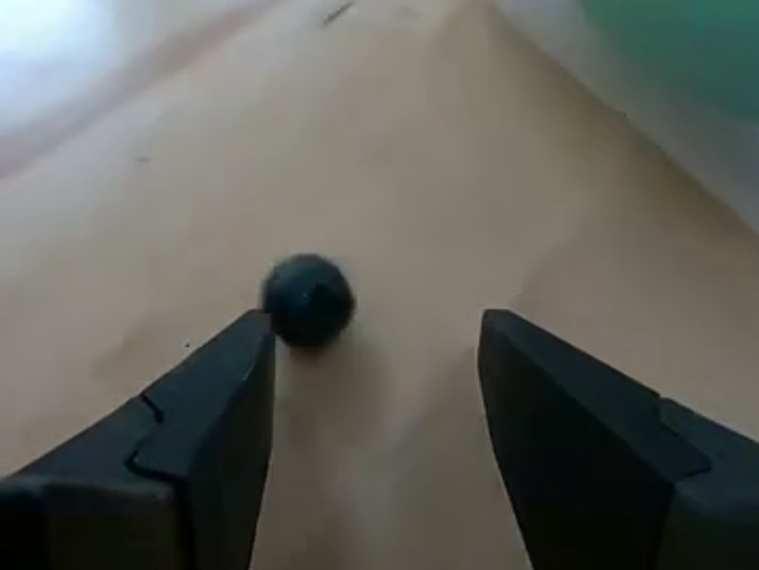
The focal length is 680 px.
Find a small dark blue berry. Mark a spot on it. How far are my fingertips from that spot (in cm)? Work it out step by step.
Where the fingertips would meet: pixel (391, 346), depth: about 11.0 cm
Small dark blue berry: pixel (308, 306), depth: about 11.7 cm
Forward = object depth - fingertip depth = 11.7 - 11.0 = 0.7 cm
Right of the fingertips: about -1.4 cm
Down from the fingertips: about -0.6 cm
Total distance = sqrt(forward^2 + right^2 + down^2) = sqrt(0.7^2 + (-1.4)^2 + (-0.6)^2) = 1.7 cm
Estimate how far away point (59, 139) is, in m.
0.143
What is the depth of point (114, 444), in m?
0.062
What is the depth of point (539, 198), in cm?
14.0
